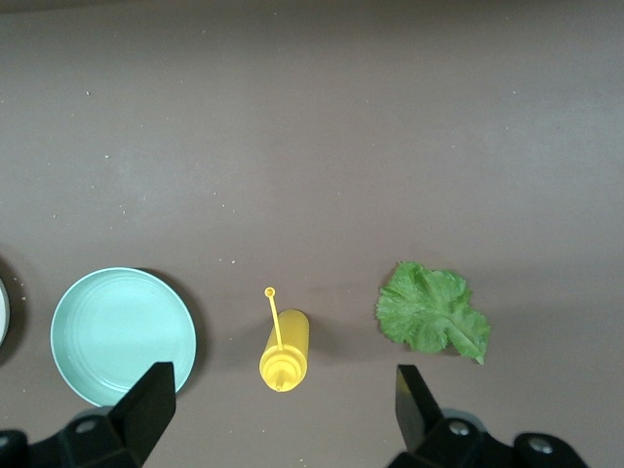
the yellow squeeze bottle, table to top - 16.4 centimeters
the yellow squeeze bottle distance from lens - 36.2 centimeters
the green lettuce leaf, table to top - 2.3 centimeters
